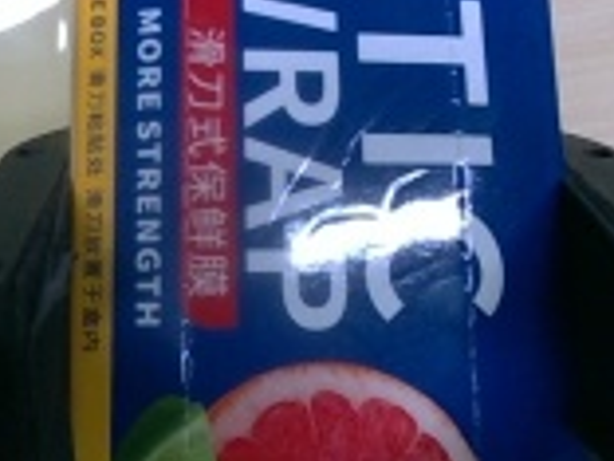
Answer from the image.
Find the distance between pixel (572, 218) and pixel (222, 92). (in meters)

Somewhere around 0.038 m.

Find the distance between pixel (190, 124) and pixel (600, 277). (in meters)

Somewhere around 0.043 m.

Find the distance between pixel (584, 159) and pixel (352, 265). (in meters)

Somewhere around 0.030 m.

